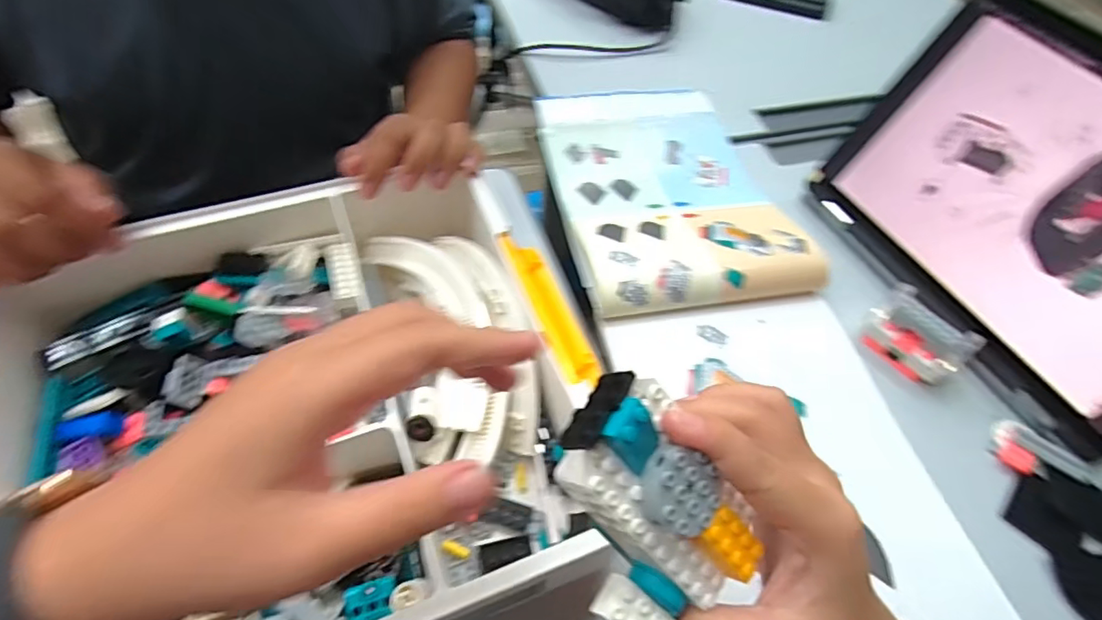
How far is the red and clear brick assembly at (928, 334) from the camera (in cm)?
41.9
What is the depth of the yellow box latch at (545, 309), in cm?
36.0
